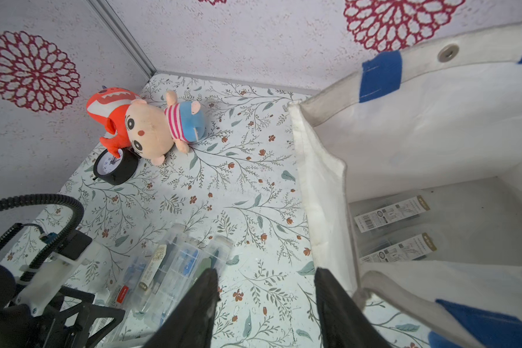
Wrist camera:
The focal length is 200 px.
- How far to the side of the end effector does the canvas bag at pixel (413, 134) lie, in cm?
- 18.9cm to the right
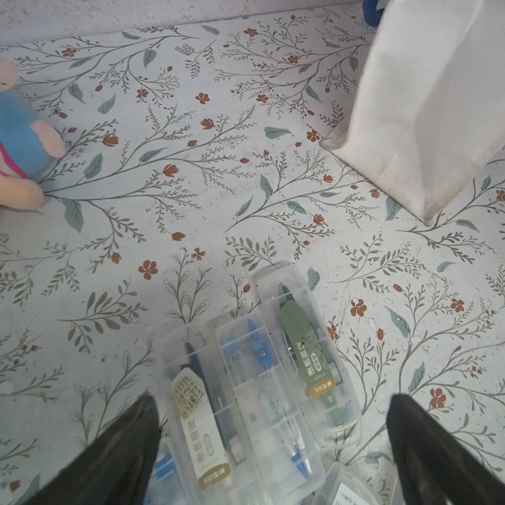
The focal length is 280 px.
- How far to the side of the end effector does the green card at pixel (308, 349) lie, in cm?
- 2.1cm to the right
